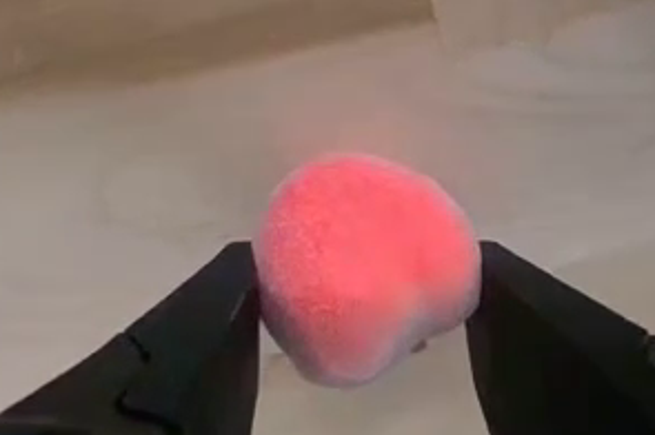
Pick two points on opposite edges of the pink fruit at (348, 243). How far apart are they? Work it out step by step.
Real size ≈ 3.0 cm
Endpoints: (300, 166), (415, 349)
Apparent size = √((415 - 300)² + (349 - 166)²) = 216 px
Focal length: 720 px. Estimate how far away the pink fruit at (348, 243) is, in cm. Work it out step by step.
Distance = focal length × real size / apparent size = 720 × 3.0 / 216 = 10.0 cm
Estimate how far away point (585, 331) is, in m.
0.076
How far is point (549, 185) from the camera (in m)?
0.121
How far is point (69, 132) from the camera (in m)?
0.111
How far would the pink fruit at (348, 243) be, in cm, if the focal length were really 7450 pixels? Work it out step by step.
Distance = focal length × real size / apparent size = 7450 × 3.0 / 216 = 103.5 cm
